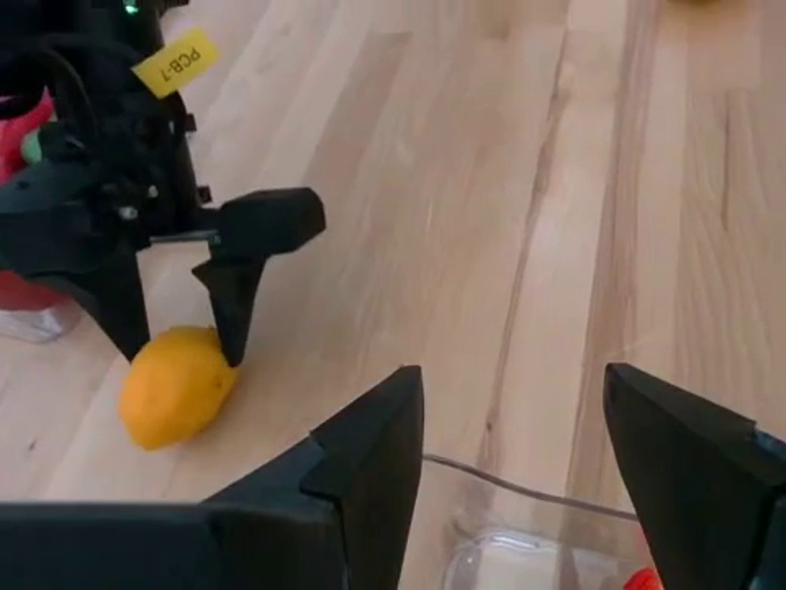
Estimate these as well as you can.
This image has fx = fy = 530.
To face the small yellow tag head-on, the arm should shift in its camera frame up.
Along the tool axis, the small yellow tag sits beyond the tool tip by 188 millimetres.
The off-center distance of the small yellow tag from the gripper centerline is 153 millimetres left.
